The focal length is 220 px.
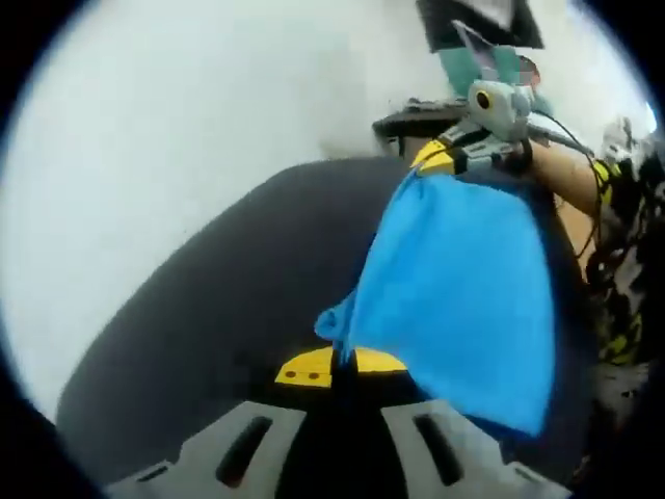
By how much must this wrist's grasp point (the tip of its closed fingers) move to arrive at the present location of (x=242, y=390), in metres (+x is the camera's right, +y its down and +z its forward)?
(-0.072, 0.060, 0.012)

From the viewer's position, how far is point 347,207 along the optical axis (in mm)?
321

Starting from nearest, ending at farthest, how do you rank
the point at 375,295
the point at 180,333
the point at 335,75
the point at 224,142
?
the point at 375,295
the point at 180,333
the point at 224,142
the point at 335,75

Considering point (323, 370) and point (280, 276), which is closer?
point (323, 370)

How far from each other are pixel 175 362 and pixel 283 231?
0.232 m

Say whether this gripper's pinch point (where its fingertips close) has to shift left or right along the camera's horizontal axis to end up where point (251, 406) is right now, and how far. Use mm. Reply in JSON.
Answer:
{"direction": "left", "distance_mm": 26}

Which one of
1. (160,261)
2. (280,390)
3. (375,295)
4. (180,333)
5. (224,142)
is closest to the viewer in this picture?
(280,390)

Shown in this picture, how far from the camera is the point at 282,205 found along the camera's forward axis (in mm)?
400

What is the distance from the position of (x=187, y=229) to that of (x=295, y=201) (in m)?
0.288

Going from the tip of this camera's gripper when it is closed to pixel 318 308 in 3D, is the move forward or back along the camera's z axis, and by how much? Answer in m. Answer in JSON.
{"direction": "forward", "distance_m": 0.062}

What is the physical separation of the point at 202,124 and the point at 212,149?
0.076 metres

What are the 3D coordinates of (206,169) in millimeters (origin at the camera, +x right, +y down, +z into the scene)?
(-325, -198, 449)

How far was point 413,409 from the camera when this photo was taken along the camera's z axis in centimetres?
5.3

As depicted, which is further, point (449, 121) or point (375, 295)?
point (449, 121)

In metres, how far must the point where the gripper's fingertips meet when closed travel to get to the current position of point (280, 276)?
0.129

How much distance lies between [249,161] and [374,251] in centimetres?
54.6

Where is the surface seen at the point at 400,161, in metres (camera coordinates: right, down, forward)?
(0.138, -0.193, 0.440)

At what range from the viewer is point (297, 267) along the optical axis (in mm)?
240

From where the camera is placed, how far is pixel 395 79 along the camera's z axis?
3.993 feet

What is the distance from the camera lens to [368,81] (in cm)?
96.9

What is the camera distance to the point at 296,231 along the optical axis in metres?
0.305

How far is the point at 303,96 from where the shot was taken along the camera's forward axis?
655 mm

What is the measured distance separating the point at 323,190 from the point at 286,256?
182 millimetres

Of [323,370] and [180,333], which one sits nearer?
[323,370]

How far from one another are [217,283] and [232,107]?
0.492 metres

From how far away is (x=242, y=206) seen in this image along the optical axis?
47.1 centimetres

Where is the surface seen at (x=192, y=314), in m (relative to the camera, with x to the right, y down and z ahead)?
(-0.179, 0.080, 0.222)
